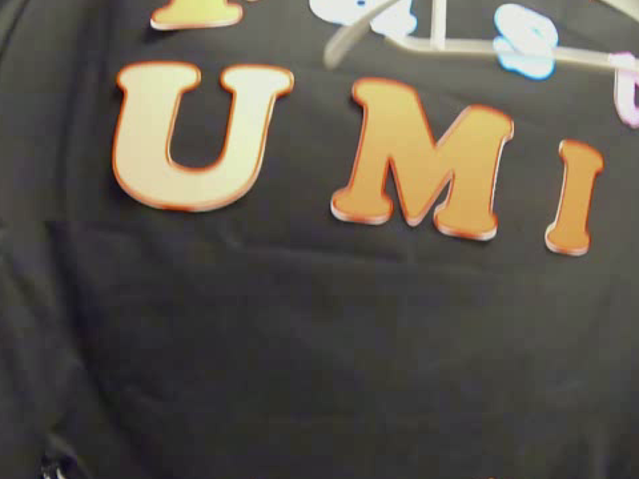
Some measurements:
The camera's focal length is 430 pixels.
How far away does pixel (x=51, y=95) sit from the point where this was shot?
63.7 cm.
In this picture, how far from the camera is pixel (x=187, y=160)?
67.0 cm.
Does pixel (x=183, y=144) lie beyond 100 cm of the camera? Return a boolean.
False
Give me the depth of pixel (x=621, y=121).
82.5 cm.
